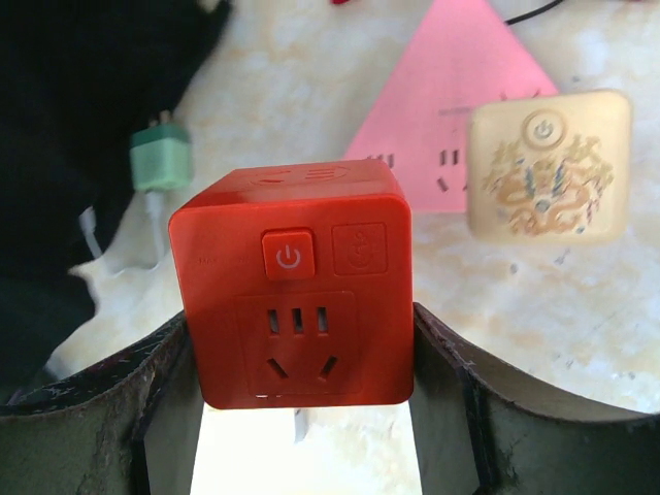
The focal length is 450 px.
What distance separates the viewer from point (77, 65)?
0.336 meters

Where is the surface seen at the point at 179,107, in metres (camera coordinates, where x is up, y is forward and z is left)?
(0.115, 0.366, 0.124)

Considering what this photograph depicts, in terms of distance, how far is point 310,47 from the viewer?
318mm

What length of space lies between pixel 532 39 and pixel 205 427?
34.1 centimetres

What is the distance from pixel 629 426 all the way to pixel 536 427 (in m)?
0.020

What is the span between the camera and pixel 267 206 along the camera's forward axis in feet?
0.342

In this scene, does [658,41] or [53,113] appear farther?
[53,113]

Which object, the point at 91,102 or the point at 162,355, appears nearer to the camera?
the point at 162,355

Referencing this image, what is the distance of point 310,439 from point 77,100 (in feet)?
1.012

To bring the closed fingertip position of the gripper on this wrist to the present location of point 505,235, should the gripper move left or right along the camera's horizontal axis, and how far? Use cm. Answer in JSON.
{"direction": "right", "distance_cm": 7.6}

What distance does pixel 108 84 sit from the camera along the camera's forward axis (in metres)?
0.345

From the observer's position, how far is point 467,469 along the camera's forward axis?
3.38 inches

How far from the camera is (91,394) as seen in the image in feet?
0.252

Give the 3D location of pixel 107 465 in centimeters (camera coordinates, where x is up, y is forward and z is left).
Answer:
(-3.6, 7.1, 3.6)

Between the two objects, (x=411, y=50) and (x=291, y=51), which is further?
(x=291, y=51)

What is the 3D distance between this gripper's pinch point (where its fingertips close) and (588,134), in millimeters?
117

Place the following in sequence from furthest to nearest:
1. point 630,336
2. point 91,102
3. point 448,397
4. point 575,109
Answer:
point 91,102 → point 630,336 → point 575,109 → point 448,397

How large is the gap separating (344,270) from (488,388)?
4.2 centimetres

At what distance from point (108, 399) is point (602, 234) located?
0.167 m

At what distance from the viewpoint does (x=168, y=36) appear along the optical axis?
33.7cm

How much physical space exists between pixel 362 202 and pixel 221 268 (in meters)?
0.038

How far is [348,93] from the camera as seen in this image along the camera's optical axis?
303 mm

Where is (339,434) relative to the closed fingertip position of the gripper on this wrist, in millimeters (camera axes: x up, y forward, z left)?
(-101, 142, -13)

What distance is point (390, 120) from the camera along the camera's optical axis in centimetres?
24.9

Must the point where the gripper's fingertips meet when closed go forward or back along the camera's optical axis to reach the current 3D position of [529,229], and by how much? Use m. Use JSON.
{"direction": "forward", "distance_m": 0.025}

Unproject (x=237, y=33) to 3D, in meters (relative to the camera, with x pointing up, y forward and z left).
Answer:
(0.167, 0.345, 0.072)

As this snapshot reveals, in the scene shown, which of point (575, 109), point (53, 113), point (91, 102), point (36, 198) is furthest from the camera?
point (91, 102)
